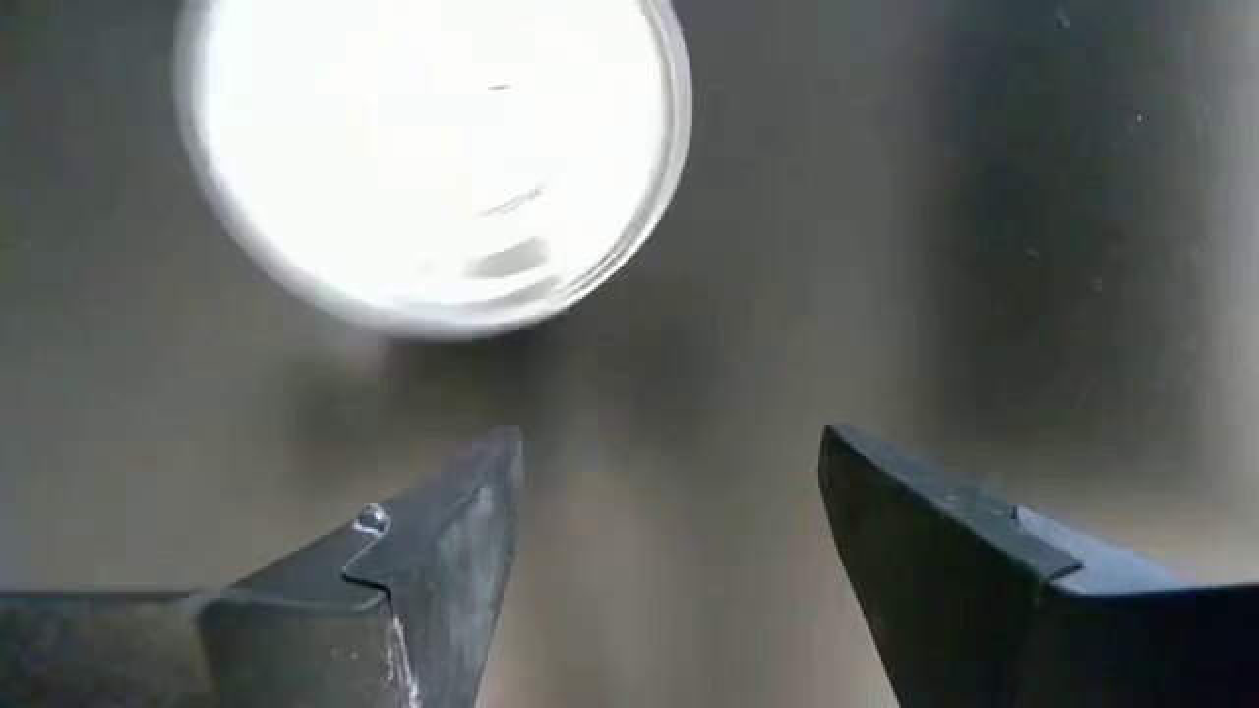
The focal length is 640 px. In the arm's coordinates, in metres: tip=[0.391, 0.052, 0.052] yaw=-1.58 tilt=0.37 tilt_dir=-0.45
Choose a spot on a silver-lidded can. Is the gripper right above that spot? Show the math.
Silver-lidded can: at (439, 140)
Going straight down, the gripper lands at: (632, 418)
Gap right in the image ≈ -0.048 m
Gap up in the image ≈ 0.069 m
Image right, in the arm's axes = (cos(yaw), sin(yaw)) = (cos(-1.58), sin(-1.58)) = (-0.009, -1.000)
Image up, in the arm's axes = (-sin(yaw), cos(yaw)) = (1.000, -0.009)
Move = gap right × image right + gap up × image up = -0.048 × (-0.009, -1.000) + 0.069 × (1.000, -0.009) = (0.069, 0.047) m
Target = tip + move = (0.391, 0.052) + (0.069, 0.047) = (0.460, 0.099) m
Length of the move = √(0.069² + 0.047²) = 0.083 m
Lined up (within 0.02 m)? 0.083 ≥ 0.02, so no
